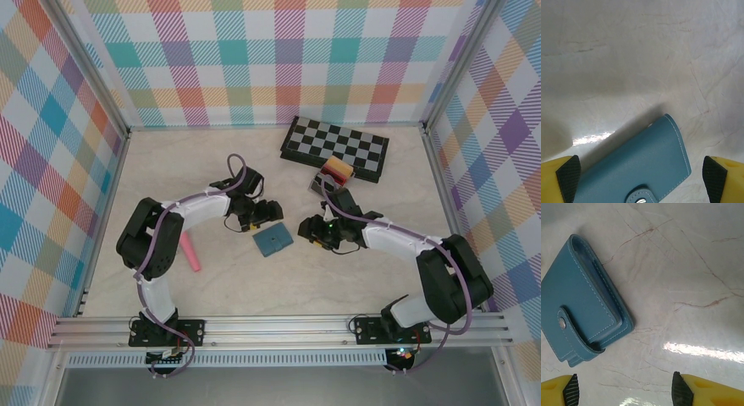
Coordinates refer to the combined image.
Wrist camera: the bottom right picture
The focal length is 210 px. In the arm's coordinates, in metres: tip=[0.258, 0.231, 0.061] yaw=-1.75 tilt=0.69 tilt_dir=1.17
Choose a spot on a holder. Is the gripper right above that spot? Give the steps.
Holder: pixel (581, 315)
Going straight down, the gripper lands at: (679, 340)
Gap right in the picture ~ -0.071 m
Gap up in the picture ~ 0.005 m
Picture right, in the arm's axes = (cos(yaw), sin(yaw)) = (cos(-1.75), sin(-1.75)) = (-0.178, -0.984)
Picture up, in the arm's axes = (-sin(yaw), cos(yaw)) = (0.984, -0.178)
Move = gap right * picture right + gap up * picture up = -0.071 * (-0.178, -0.984) + 0.005 * (0.984, -0.178) = (0.018, 0.069) m
Target = tip + move = (0.258, 0.231) + (0.018, 0.069) = (0.276, 0.300) m
Distance to move = sqrt(0.018**2 + 0.069**2) = 0.071 m
Lined up (within 0.02 m)? 0.071 >= 0.02, so no
